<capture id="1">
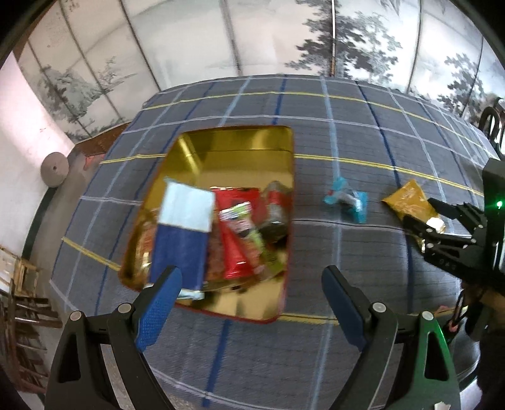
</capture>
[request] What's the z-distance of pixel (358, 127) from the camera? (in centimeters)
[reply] about 29 centimeters
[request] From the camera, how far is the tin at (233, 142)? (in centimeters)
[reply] about 28 centimeters
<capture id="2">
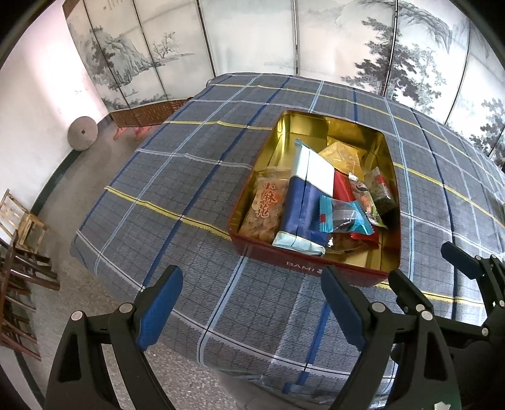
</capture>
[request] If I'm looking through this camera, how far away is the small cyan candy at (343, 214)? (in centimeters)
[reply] about 17 centimeters
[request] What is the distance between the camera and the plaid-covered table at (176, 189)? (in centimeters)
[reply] about 28 centimeters
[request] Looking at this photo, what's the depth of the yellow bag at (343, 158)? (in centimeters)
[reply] about 24 centimeters
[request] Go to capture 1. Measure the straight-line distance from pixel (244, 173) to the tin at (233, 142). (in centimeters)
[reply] about 5 centimeters
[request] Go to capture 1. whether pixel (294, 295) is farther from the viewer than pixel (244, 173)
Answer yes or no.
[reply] no
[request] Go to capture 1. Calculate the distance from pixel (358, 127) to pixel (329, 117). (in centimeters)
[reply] about 6 centimeters
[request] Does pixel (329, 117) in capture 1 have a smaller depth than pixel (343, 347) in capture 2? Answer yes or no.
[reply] no
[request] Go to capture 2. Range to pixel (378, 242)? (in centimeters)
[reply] about 20 centimeters
